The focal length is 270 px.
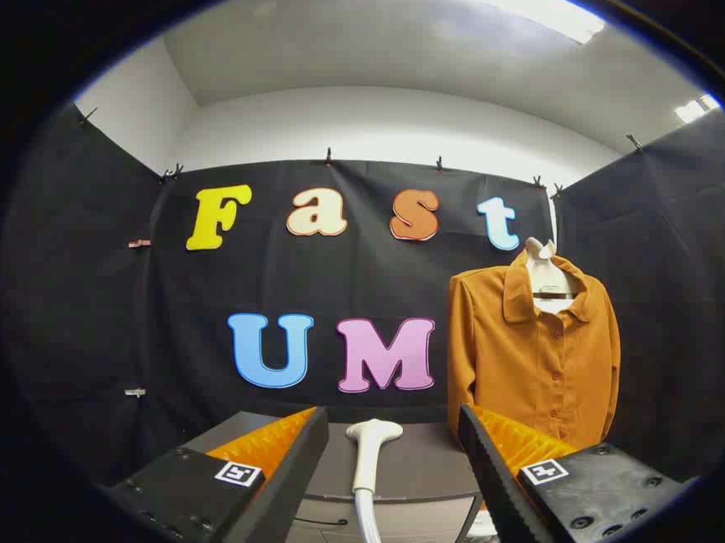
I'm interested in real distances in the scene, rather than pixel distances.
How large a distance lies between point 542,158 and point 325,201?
148.3 cm

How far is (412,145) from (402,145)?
2.27 inches

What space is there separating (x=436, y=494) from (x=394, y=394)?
677 millimetres

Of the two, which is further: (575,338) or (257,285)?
(257,285)

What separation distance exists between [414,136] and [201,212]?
117.3cm

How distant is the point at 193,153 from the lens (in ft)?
4.075

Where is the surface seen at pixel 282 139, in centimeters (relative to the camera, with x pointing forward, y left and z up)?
(127.8, 45.3, 82.8)

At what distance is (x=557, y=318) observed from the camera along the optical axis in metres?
0.420

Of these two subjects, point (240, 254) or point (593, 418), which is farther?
point (240, 254)

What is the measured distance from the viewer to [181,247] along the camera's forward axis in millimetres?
998

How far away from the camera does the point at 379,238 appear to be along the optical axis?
3.556ft

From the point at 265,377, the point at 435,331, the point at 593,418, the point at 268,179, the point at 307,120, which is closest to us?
the point at 593,418

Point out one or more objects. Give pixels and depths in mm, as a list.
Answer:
- garment steamer [371, 448]: 379 mm
- grey cabinet [406, 470]: 349 mm

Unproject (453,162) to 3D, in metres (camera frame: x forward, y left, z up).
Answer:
(1.289, -0.460, 0.679)

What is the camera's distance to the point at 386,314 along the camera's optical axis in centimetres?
100.4

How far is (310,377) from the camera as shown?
3.001ft

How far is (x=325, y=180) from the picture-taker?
3.742 ft

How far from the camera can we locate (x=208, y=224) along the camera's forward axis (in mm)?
1038
